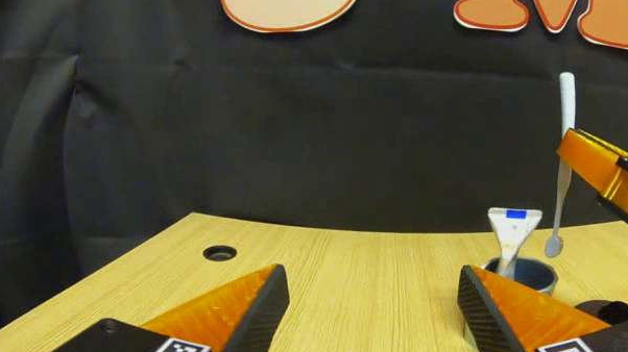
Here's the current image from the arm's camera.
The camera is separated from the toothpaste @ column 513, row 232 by 28.4 centimeters.
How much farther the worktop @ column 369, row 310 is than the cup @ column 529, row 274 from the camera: 8.8 centimeters.
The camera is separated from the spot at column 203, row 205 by 71.8 centimeters.
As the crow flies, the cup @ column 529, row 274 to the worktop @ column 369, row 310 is 20.5 centimeters.
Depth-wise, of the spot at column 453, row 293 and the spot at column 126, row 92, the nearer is the spot at column 453, row 293.
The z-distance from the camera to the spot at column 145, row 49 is 56.1 centimeters.
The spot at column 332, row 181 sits 61.4 centimeters from the camera.
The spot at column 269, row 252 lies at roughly 56.4 centimeters from the camera.
